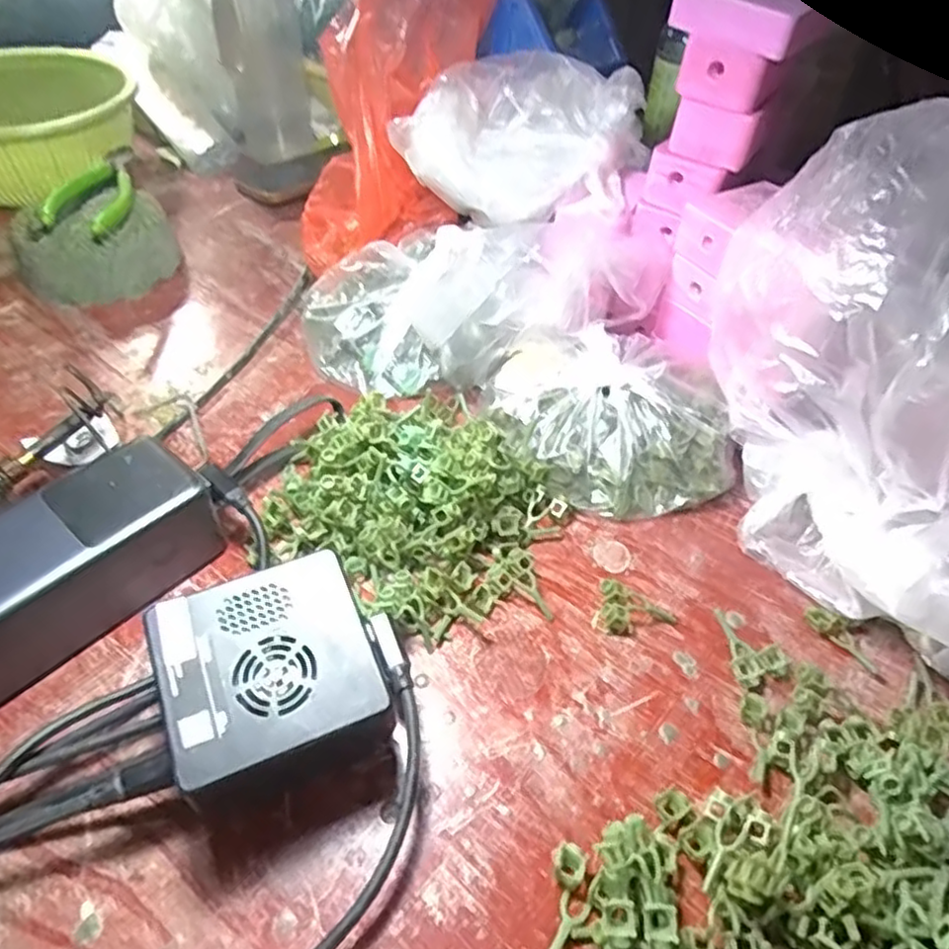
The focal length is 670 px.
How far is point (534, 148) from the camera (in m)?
0.408
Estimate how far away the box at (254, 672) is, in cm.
26.6
